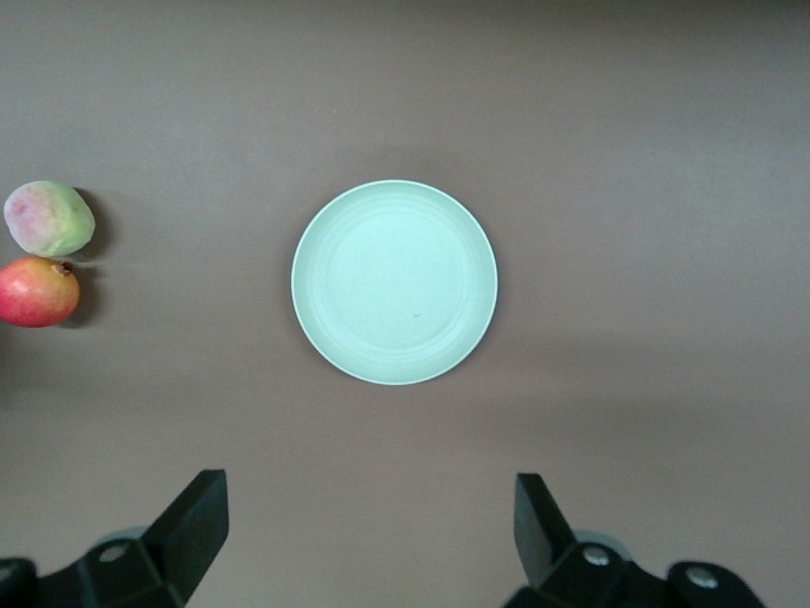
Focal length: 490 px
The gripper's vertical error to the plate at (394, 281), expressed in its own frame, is 41 mm up.
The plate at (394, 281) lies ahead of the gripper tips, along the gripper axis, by 400 mm.
